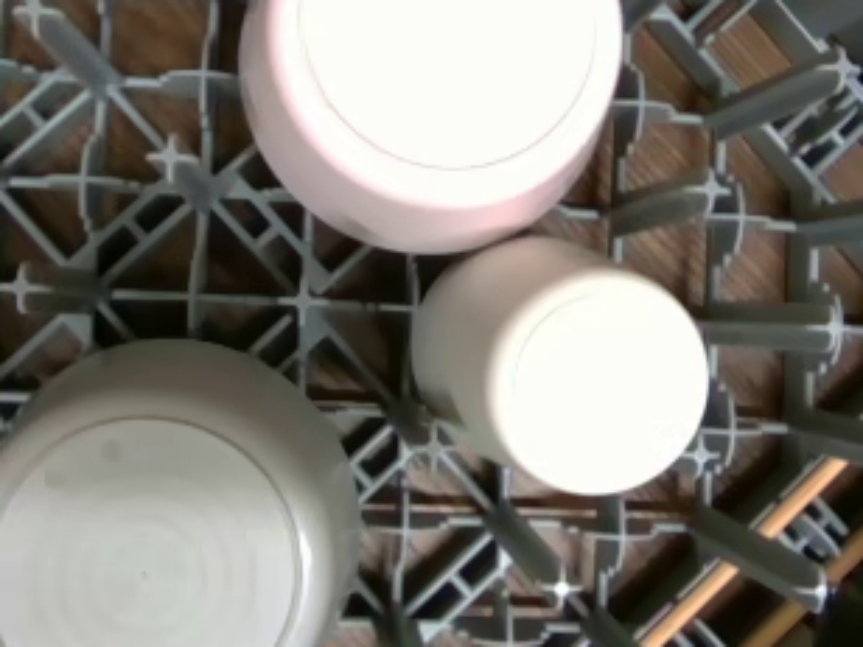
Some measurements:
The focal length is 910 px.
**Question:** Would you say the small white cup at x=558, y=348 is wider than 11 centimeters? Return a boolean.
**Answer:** false

